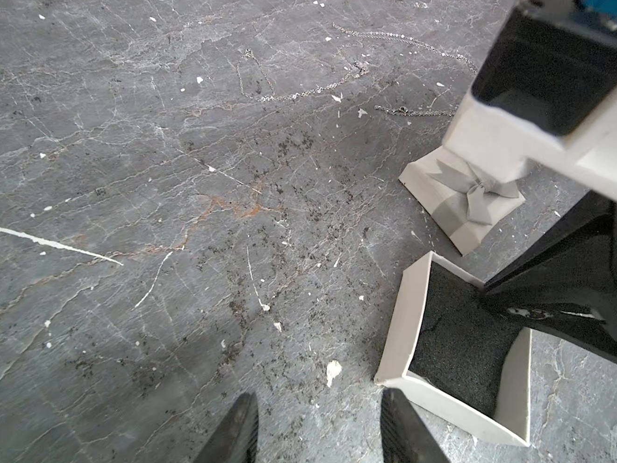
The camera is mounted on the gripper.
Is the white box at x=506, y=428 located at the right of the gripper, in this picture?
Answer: yes
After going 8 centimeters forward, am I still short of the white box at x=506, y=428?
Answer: no
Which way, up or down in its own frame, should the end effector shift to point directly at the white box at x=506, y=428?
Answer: down
